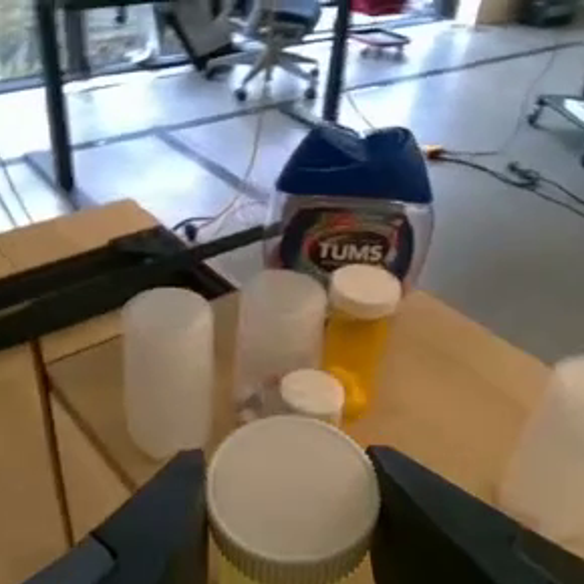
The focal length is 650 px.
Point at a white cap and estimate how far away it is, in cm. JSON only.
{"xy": [290, 490], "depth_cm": 9.5}
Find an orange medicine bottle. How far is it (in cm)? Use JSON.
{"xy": [363, 284], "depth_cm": 24.6}
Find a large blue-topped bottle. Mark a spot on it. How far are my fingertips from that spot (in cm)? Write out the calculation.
Where the fingertips would meet: pixel (293, 474), depth ≈ 10.9 cm
Large blue-topped bottle: pixel (353, 190), depth ≈ 28.1 cm
Forward = object depth - fingertip depth = 28.1 - 10.9 = 17.2 cm
Right of the fingertips ≈ 4.3 cm
Down from the fingertips ≈ -9.3 cm
Distance = √(forward² + right² + down²) = √(17.2² + 4.3² + (-9.3)²) = 20.0 cm
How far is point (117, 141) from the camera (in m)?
3.051
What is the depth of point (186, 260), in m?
0.617
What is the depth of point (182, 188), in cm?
271.3
